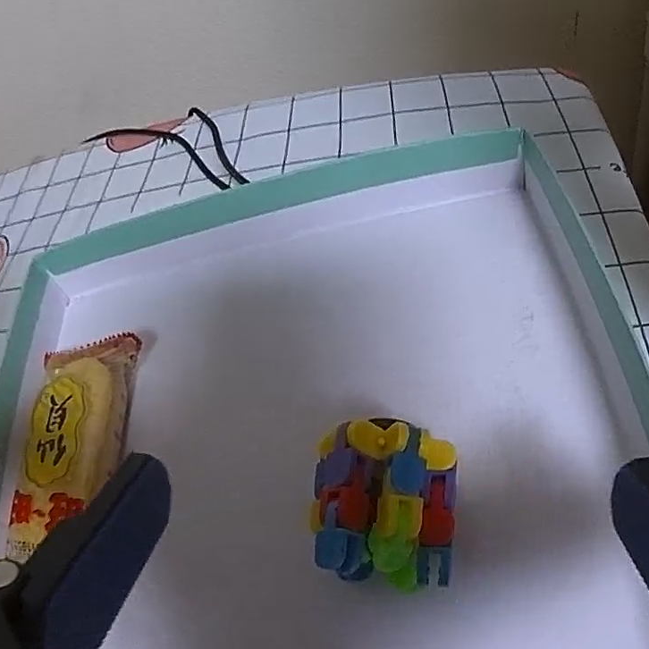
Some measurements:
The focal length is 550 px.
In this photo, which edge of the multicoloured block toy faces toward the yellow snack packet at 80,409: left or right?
left
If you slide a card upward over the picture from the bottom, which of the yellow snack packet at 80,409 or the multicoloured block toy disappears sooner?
the multicoloured block toy
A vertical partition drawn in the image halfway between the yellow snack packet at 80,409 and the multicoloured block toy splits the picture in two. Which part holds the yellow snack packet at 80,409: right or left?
left
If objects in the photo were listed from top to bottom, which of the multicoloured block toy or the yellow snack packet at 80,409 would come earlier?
the yellow snack packet
